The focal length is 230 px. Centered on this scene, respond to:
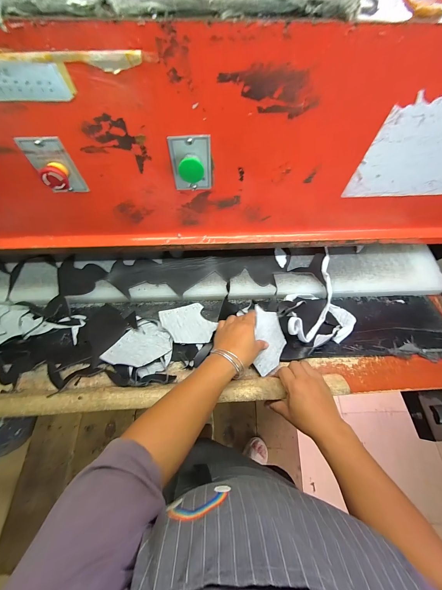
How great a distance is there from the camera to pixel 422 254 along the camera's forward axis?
22.90 inches

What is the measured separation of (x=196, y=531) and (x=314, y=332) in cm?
39.4

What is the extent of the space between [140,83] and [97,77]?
0.05 meters

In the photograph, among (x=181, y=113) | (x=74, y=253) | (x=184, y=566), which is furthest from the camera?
(x=74, y=253)

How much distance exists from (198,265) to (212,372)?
0.28 metres

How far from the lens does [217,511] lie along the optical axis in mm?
206

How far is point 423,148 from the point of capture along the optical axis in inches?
14.11

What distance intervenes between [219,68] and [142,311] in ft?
1.49

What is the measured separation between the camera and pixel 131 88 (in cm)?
27.0

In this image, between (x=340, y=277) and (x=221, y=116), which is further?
(x=340, y=277)

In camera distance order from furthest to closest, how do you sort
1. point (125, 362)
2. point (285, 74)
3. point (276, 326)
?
1. point (276, 326)
2. point (125, 362)
3. point (285, 74)

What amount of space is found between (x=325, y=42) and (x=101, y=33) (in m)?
0.23

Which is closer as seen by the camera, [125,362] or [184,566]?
[184,566]

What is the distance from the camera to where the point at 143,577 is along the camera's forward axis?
0.539 ft

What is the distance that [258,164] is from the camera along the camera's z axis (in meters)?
0.37

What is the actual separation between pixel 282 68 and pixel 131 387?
525 mm

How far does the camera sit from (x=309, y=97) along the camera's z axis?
11.28 inches

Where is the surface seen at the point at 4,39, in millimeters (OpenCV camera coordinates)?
(-217, -256, 224)

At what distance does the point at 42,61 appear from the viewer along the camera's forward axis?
9.55 inches

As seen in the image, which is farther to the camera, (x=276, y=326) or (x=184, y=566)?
(x=276, y=326)

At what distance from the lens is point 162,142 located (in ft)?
1.07

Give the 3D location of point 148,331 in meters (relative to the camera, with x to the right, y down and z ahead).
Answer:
(-0.163, 0.082, 0.515)

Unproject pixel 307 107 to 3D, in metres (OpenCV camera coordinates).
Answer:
(0.113, -0.244, 0.297)
